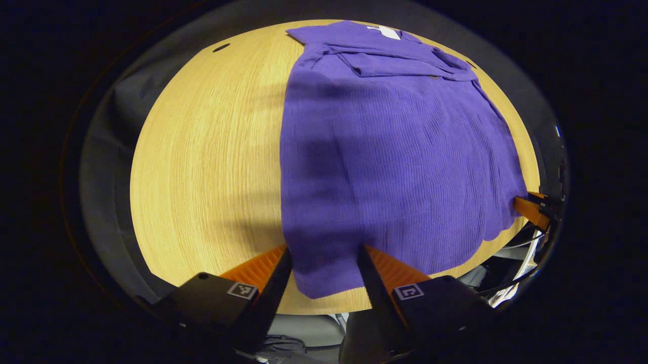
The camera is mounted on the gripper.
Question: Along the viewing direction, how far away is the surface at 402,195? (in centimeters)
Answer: The surface at 402,195 lies at roughly 14.8 centimeters from the camera.

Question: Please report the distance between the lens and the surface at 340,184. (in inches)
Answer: The distance from the camera to the surface at 340,184 is 6.0 inches.

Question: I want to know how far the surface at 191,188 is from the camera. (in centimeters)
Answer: The camera is separated from the surface at 191,188 by 15.4 centimeters.

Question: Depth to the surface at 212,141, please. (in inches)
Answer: The surface at 212,141 is at a depth of 6.3 inches.

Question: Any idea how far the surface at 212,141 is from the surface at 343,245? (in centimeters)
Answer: The real-world distance between the surface at 212,141 and the surface at 343,245 is approximately 20.4 centimeters.

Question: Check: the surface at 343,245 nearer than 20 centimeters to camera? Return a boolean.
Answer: True

